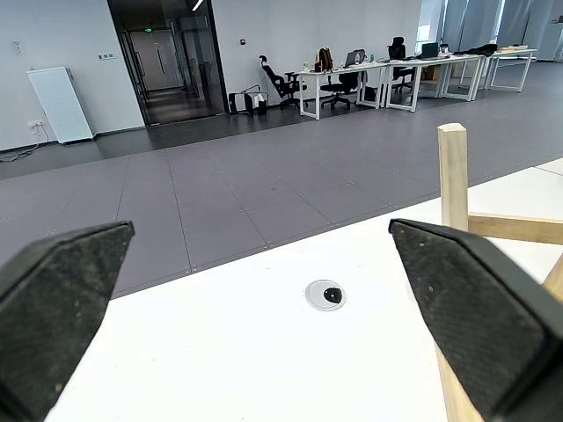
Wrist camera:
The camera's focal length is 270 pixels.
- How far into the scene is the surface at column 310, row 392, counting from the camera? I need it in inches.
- 11.6 in
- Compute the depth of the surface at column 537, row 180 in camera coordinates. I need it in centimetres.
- 68.5 cm
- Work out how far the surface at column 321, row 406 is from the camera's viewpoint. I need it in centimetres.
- 28.2 cm
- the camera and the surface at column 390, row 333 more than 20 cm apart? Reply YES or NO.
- YES
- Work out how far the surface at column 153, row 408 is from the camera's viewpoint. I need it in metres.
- 0.293 m
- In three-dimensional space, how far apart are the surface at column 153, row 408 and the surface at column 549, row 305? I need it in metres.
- 0.363 m
